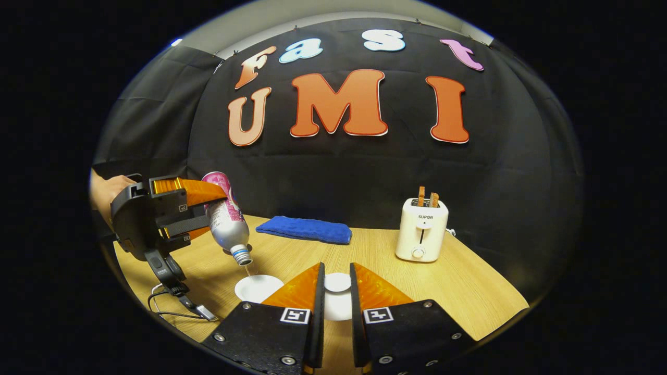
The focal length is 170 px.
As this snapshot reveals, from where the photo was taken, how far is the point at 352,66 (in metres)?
0.49

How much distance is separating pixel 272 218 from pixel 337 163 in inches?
16.29

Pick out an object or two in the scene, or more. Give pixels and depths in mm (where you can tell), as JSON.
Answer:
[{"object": "open cup", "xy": [258, 287]}, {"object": "lid", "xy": [337, 282], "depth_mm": 115}]

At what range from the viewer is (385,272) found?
1.130ft

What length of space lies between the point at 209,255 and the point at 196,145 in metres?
0.89

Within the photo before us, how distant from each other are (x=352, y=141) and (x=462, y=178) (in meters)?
0.43

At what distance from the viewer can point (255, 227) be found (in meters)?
0.65

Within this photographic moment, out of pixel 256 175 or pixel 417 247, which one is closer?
pixel 417 247

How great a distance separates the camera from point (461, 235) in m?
0.50

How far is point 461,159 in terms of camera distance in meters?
0.44

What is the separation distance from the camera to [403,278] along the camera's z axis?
1.009ft

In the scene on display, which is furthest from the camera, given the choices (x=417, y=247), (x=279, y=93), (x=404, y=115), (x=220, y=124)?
(x=220, y=124)

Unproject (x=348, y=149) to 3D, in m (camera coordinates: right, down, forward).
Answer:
(0.051, -0.173, 0.582)

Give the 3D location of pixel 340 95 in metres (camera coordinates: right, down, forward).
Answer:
(0.022, -0.417, 0.534)

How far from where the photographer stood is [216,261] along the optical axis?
0.34 metres

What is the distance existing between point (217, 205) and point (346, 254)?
373 mm

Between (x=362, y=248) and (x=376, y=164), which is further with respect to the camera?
(x=376, y=164)

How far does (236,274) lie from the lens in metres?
0.31
